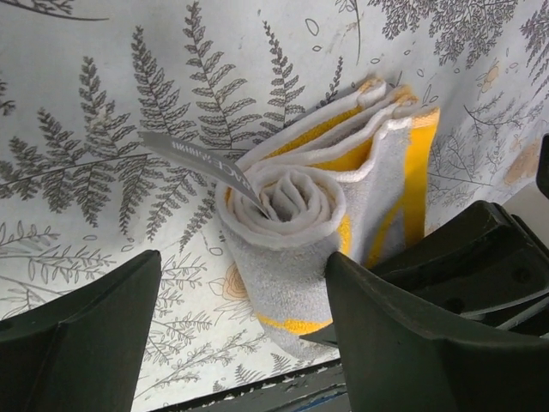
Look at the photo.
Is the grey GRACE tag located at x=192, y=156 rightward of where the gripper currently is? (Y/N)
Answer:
N
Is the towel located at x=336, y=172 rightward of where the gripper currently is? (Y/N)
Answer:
Y
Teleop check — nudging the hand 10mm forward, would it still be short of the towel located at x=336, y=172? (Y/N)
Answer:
Y
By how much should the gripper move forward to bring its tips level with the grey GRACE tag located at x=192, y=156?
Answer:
0.8in
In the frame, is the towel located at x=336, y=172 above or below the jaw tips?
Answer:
above
